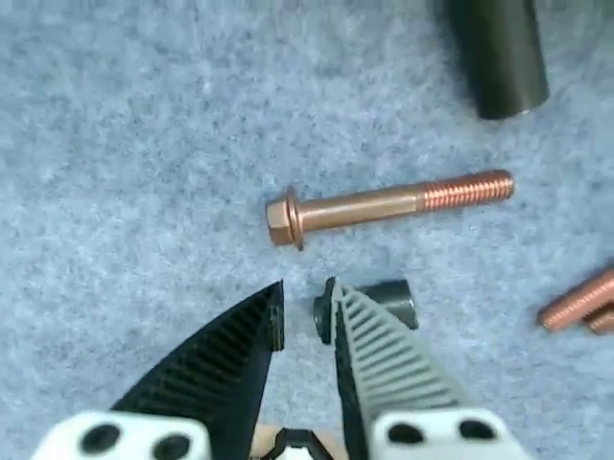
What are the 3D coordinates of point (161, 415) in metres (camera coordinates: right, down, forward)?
(-0.025, 0.034, 0.078)

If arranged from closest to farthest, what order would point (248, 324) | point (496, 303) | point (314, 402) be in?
1. point (248, 324)
2. point (496, 303)
3. point (314, 402)

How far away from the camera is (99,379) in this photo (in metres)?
0.176

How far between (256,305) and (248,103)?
5.6cm

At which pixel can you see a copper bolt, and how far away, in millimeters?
[383, 203], 126 millimeters

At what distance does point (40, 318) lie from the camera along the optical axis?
162 millimetres

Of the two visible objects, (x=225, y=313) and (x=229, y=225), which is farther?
(x=229, y=225)

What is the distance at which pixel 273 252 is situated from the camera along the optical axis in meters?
0.145

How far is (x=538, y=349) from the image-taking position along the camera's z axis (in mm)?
161

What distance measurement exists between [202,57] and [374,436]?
9.8 centimetres

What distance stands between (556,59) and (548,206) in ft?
0.142

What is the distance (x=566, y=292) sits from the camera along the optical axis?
0.148m

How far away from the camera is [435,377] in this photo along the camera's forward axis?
3.40 inches

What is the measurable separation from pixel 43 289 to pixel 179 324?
49mm

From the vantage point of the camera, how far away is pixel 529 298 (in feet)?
0.492

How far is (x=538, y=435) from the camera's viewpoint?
0.184 m

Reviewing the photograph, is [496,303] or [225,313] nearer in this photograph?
[225,313]

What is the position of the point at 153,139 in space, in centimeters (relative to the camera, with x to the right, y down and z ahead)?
(-4.3, -2.5, 12.7)
